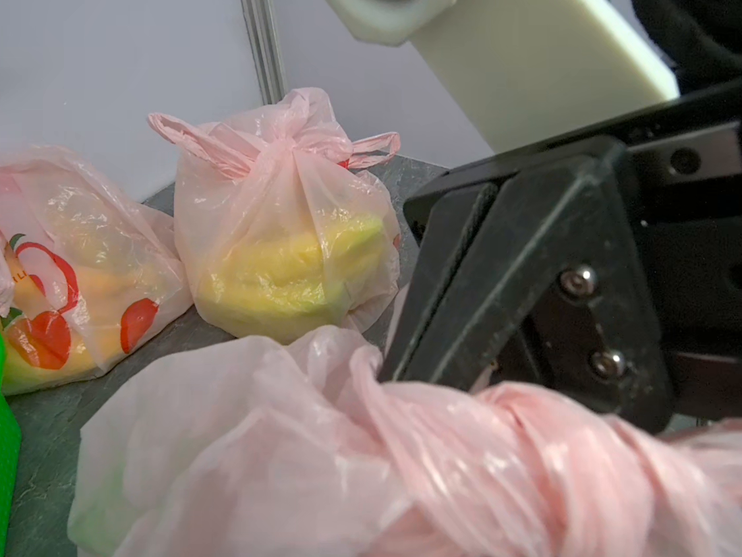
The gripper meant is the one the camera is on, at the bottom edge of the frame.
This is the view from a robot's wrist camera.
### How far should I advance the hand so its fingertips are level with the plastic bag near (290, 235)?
30.7 cm

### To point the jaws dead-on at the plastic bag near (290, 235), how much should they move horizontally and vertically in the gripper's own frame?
left 8.3 cm, down 4.9 cm

